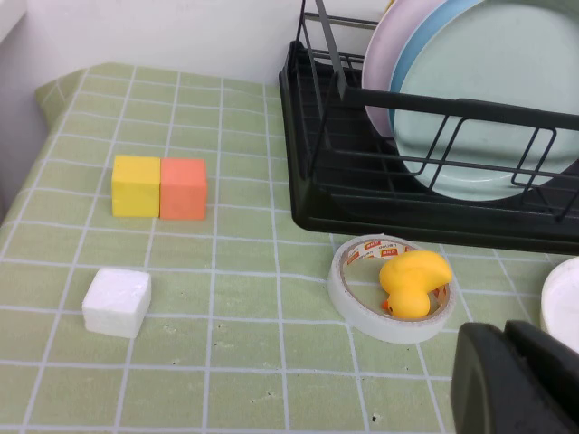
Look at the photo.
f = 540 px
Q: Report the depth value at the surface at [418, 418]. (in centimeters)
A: 35.1 centimeters
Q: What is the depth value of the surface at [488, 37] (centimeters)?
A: 44.1 centimeters
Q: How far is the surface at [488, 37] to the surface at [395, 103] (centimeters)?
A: 11.0 centimeters
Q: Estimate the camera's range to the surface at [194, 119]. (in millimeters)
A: 594 millimeters
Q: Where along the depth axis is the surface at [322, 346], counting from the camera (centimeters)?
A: 38.3 centimeters
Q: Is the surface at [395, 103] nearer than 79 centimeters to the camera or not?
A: yes
